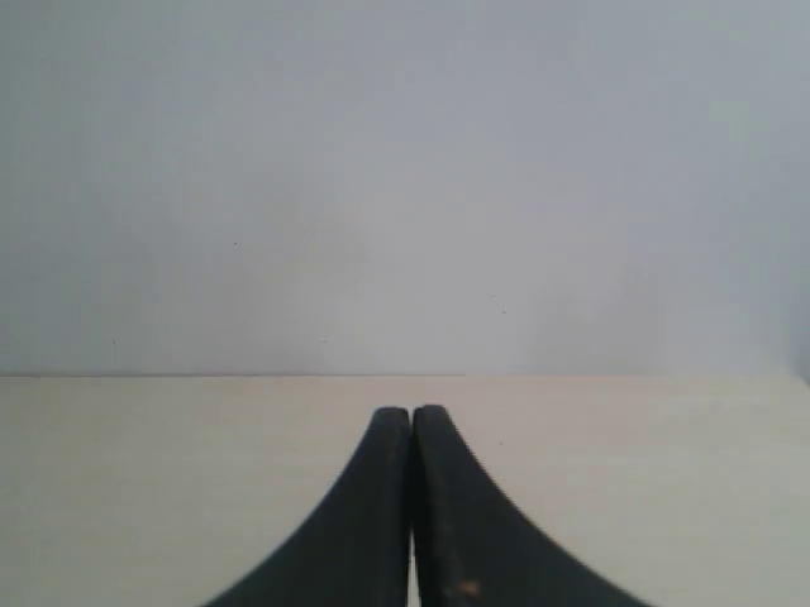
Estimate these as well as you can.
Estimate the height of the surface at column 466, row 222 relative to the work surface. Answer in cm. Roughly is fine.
19
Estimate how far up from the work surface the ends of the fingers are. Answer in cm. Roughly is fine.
27
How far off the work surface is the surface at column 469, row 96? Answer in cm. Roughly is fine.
32
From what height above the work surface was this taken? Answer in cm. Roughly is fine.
35
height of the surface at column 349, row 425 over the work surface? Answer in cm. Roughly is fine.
0
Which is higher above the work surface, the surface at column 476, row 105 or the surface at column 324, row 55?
surface at column 324, row 55
